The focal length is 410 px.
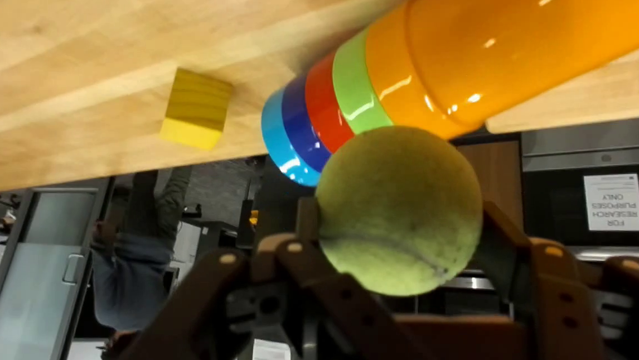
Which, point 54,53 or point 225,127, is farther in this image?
point 225,127

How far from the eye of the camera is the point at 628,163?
193.3cm

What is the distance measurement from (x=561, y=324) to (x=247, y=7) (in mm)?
267

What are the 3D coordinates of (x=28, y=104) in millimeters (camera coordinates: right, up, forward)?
(-320, 83, 455)

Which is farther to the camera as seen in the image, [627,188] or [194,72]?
[627,188]

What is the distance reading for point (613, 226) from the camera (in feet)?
6.146

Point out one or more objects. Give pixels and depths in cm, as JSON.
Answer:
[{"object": "yellow wooden block", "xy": [197, 108], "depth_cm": 36.1}, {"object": "yellow-green tennis ball", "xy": [400, 211], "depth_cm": 13.1}]

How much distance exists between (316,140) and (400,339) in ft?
0.637

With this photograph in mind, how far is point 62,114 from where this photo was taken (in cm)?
47.1

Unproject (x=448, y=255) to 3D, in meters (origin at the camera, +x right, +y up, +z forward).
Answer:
(0.042, -0.025, 0.134)

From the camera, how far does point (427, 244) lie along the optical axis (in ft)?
0.431

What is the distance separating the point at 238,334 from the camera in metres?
0.114

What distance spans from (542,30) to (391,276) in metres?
0.131

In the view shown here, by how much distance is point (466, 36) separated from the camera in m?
0.192

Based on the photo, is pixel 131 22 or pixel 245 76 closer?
pixel 131 22

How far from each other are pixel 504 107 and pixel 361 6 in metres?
0.116

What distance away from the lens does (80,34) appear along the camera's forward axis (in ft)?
1.080

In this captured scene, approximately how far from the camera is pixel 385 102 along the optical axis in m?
0.226
